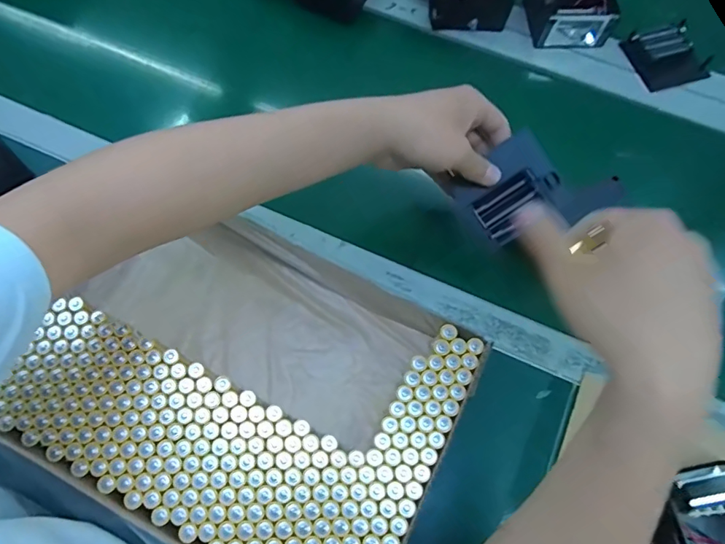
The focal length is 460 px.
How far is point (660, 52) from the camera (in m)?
0.529
